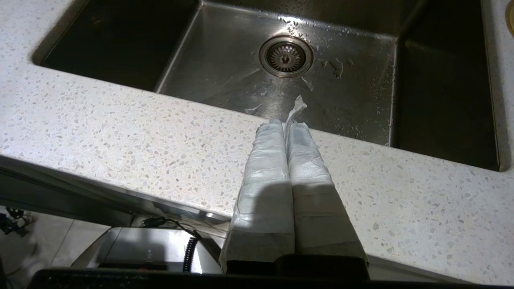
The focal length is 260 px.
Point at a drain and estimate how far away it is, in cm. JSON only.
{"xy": [286, 52], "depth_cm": 56.2}
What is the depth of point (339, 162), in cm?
22.6
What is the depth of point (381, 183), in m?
0.219
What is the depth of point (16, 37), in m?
0.280
